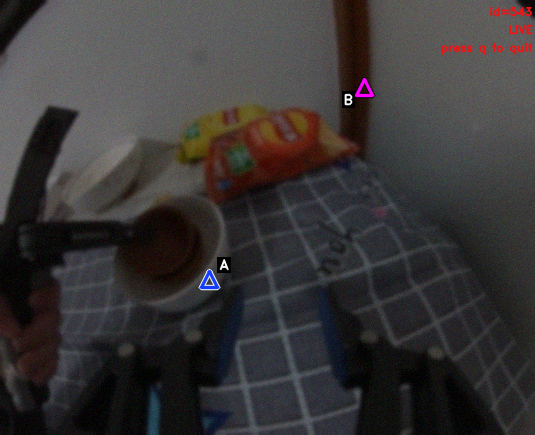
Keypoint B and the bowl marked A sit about 469 mm from each other.
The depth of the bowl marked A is 173 mm.
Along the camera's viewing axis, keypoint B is 402 mm out.
